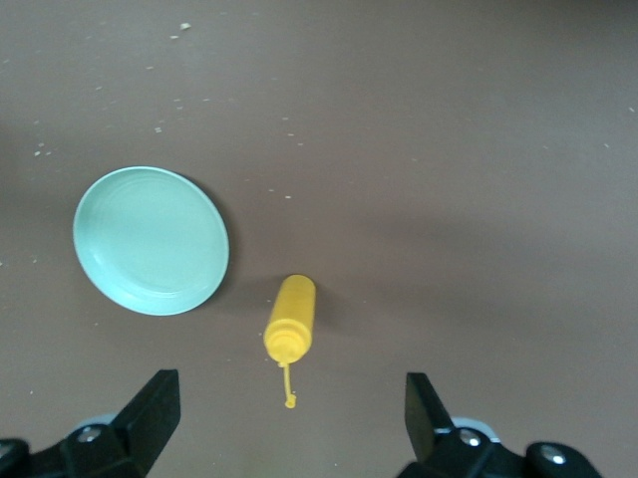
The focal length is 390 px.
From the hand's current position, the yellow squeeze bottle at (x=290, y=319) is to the left.
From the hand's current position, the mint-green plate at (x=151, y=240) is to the left.
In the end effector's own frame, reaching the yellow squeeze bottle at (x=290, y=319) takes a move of 1.9 cm to the left, 4.8 cm down and 23.1 cm forward.
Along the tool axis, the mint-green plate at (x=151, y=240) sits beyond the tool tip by 35.1 cm.
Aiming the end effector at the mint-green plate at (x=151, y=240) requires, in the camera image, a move up.
